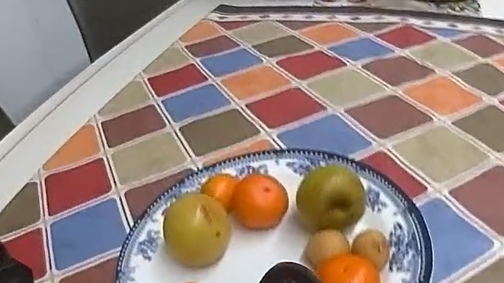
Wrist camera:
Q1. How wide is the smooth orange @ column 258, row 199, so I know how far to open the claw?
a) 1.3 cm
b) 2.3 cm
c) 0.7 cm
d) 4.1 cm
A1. d

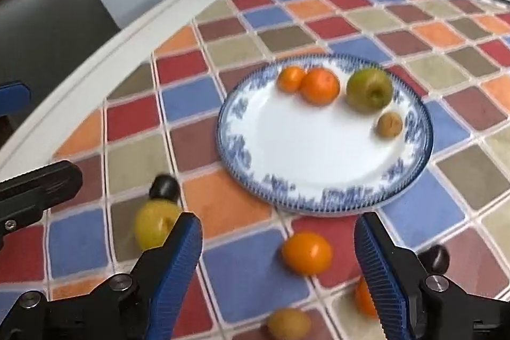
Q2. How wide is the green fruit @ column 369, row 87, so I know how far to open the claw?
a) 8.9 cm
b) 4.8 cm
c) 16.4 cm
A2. b

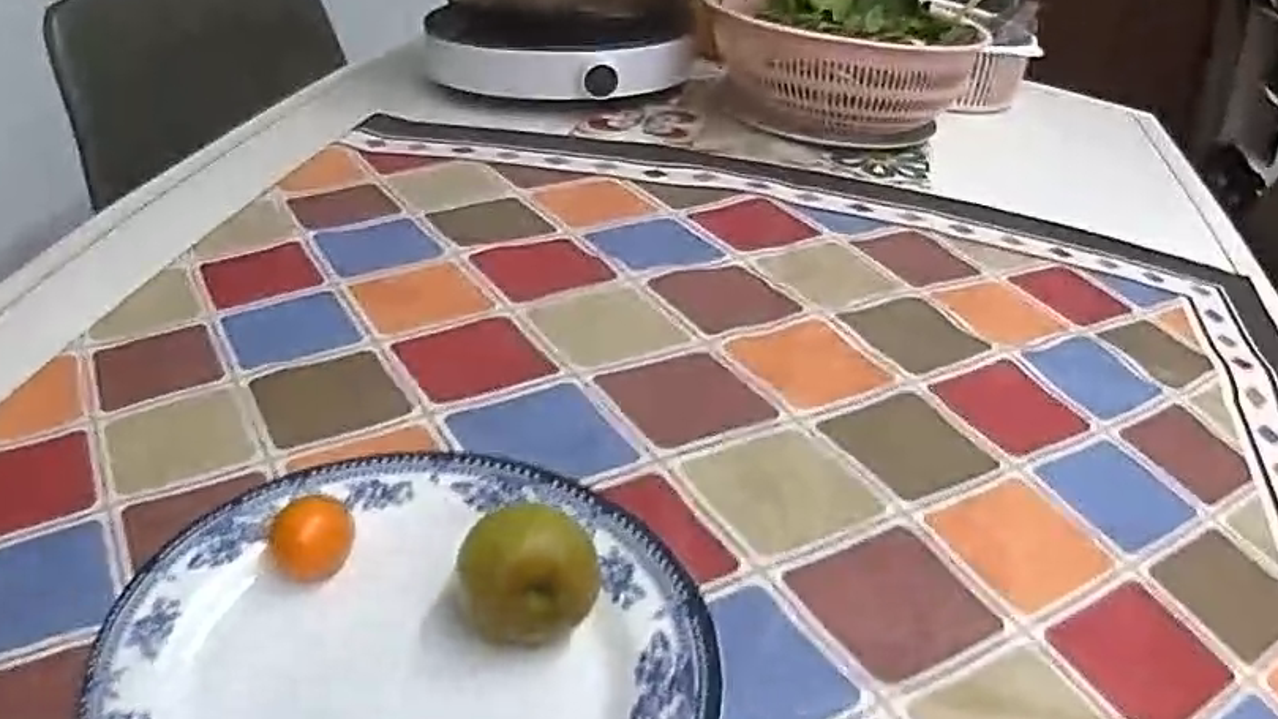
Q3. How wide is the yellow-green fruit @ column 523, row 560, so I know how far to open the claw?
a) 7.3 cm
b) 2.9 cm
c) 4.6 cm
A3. c

